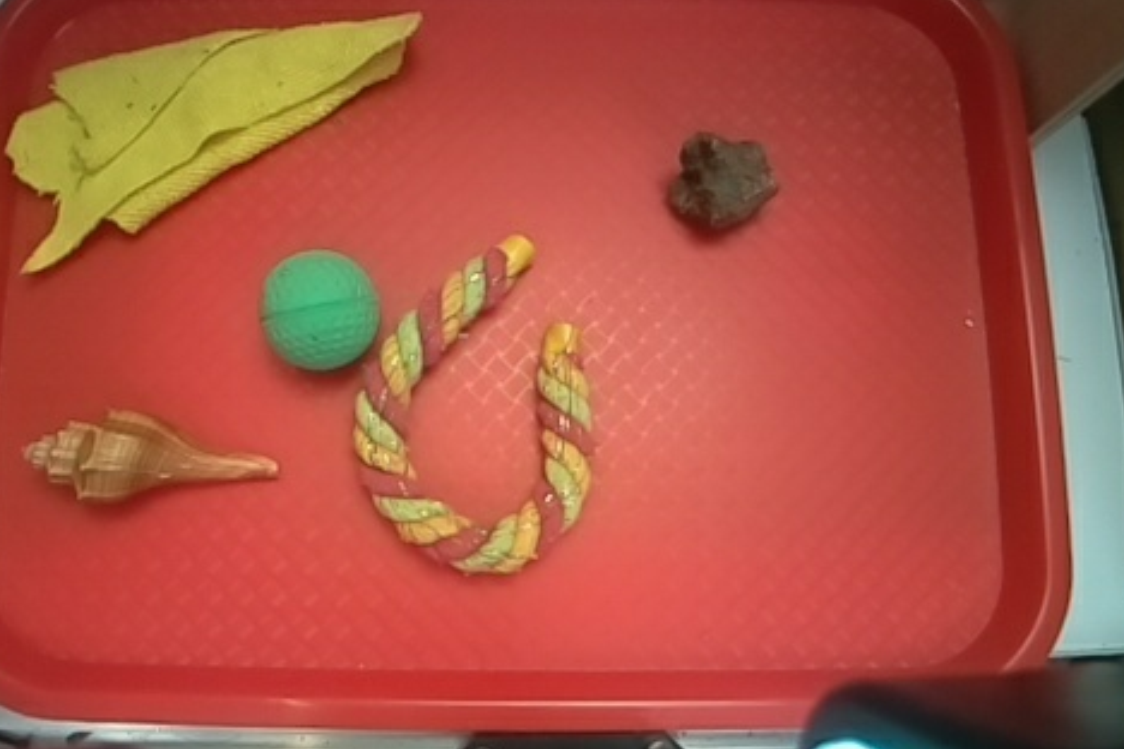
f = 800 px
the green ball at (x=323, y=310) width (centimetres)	3.7
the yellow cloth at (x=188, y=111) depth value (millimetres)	280
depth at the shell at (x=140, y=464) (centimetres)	26.0
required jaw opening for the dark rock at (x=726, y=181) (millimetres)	31
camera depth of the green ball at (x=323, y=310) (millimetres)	250
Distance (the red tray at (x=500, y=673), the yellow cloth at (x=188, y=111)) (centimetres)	23.0
